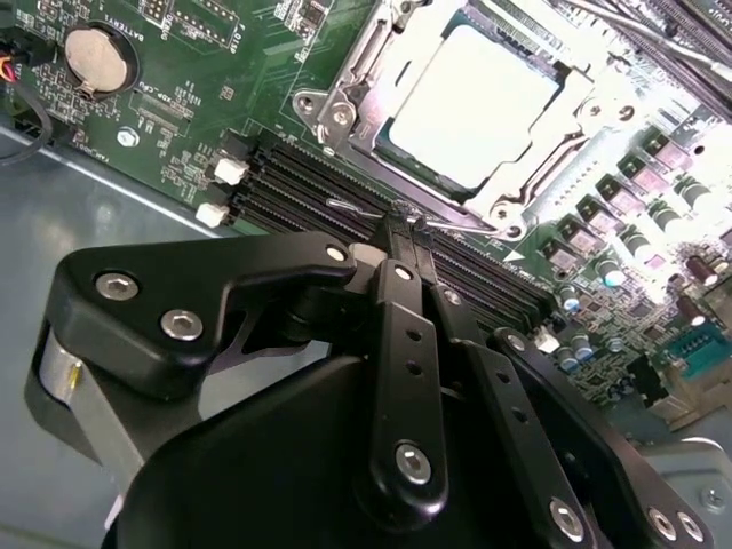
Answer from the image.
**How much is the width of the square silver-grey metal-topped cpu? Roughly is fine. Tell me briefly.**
Maybe 4 cm.

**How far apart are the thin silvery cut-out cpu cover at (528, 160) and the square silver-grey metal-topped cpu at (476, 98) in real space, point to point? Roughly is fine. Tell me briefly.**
Roughly 3 cm.

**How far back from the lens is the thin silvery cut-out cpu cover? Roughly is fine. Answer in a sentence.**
I'd estimate 16 cm.

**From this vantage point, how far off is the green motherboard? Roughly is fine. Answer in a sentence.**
I'd estimate 16 cm.

